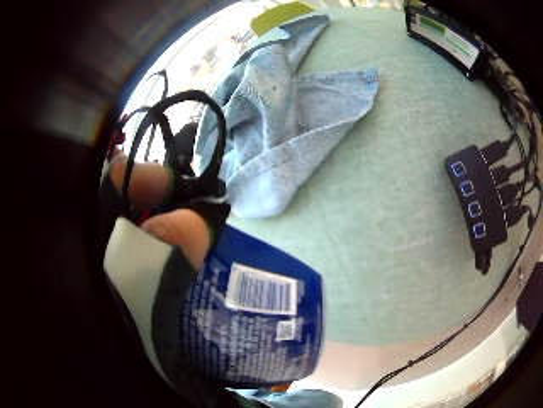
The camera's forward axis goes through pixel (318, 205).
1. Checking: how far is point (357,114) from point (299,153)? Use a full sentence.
A string stretched from point (357,114) to point (299,153) would measure 7.2 cm.
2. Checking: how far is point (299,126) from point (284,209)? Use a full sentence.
A string stretched from point (299,126) to point (284,209) would measure 10.5 cm.
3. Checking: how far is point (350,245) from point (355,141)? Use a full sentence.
A string stretched from point (350,245) to point (355,141) would measure 10.9 cm.
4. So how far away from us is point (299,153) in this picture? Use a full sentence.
Relative to the camera, point (299,153) sits at a depth of 12.1 cm.
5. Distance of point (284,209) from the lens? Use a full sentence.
From the viewpoint of this photo, point (284,209) is 17.5 cm away.
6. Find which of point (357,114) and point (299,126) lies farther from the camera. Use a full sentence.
For point (357,114) versus point (299,126), the deeper object is point (299,126).
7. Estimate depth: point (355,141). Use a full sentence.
The scene depth at point (355,141) is 13.0 cm.
